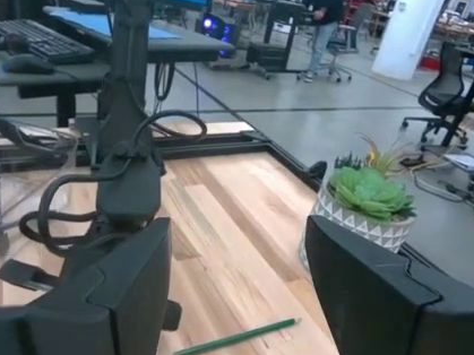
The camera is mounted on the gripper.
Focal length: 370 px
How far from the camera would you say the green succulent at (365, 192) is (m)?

The depth is 0.486 m.

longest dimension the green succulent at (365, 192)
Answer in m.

Probably 0.118 m.

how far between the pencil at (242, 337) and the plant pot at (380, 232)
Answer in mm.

Roughly 222 mm in a straight line.

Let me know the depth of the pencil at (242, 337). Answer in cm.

Roughly 43.5 cm from the viewpoint.

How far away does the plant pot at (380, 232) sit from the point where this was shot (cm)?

The plant pot at (380, 232) sits about 47.6 cm away.

